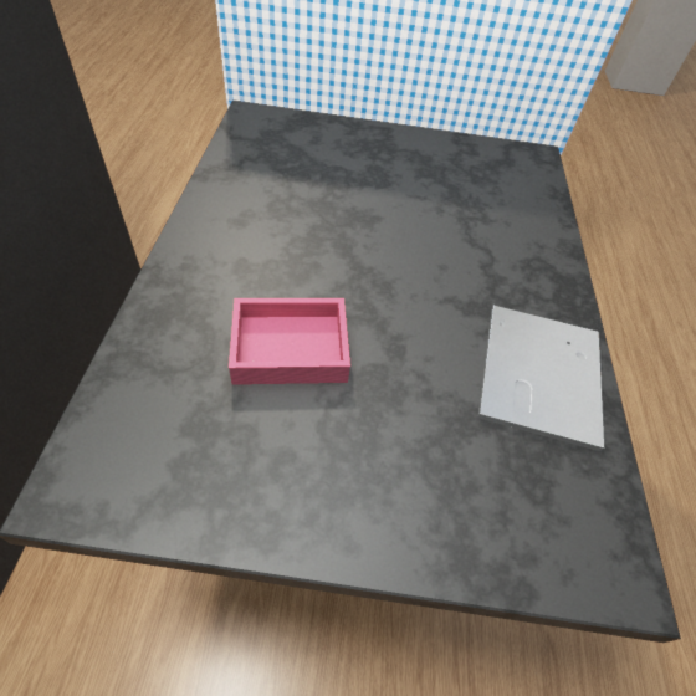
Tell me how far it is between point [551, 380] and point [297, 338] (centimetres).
29.4
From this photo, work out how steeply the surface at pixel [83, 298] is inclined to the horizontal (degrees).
90
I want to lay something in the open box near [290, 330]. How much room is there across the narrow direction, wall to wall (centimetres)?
8.3
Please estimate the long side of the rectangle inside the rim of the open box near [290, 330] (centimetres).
11.3
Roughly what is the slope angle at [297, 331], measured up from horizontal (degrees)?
0
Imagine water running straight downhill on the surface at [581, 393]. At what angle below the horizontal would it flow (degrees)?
0
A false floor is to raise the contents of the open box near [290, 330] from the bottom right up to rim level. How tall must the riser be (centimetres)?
2.5
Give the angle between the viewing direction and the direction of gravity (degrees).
38
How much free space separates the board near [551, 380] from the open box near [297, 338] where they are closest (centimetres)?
14.6
